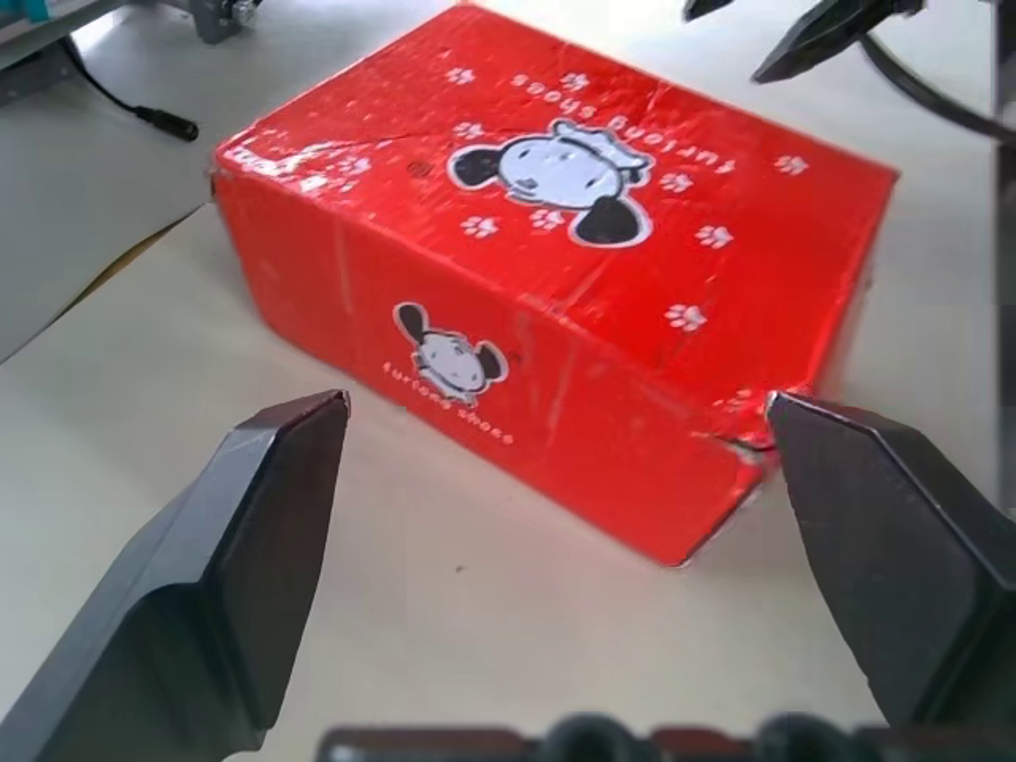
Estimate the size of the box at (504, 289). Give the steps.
Physical span ≈ 16.1 cm
Edges: (426, 419), (637, 71)
Span in pixels = √((637 − 426)² + (419 − 71)²) = 407 px
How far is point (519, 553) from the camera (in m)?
0.210
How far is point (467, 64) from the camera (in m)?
0.249
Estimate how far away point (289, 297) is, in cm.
23.2
